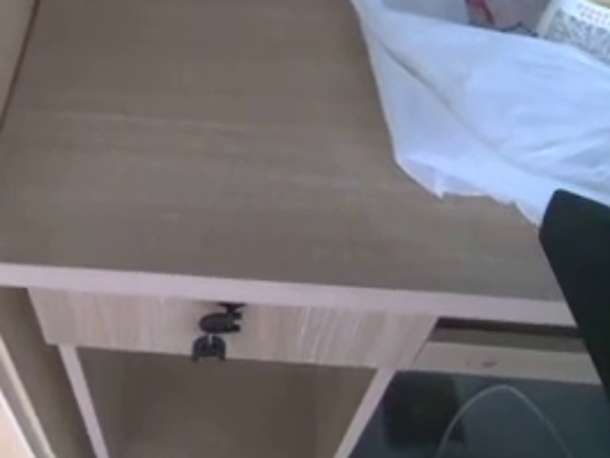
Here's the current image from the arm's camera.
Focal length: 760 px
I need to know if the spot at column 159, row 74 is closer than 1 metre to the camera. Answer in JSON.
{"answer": true}
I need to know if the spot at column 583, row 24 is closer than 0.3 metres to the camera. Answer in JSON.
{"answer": false}
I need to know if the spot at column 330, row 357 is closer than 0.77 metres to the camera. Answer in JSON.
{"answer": true}
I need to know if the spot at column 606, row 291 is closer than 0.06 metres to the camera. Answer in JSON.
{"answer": false}
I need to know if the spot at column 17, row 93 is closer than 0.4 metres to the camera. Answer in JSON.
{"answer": false}
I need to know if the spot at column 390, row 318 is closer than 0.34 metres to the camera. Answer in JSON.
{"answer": false}
